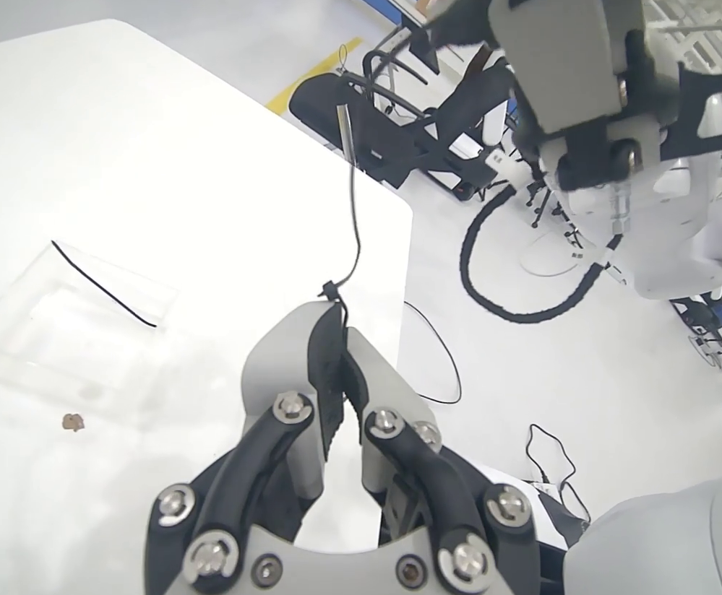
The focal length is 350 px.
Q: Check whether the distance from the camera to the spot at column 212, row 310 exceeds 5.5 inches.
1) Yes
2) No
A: 1
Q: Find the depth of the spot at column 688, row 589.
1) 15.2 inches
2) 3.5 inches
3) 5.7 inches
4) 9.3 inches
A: 4
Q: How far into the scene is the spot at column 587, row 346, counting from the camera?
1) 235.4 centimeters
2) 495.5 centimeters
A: 1
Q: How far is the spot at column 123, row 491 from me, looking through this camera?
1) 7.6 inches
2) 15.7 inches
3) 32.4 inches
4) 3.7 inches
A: 1
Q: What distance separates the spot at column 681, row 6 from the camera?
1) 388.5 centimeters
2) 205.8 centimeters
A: 1
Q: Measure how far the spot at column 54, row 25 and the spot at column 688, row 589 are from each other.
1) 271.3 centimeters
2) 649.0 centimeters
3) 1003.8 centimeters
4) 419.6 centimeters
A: 1
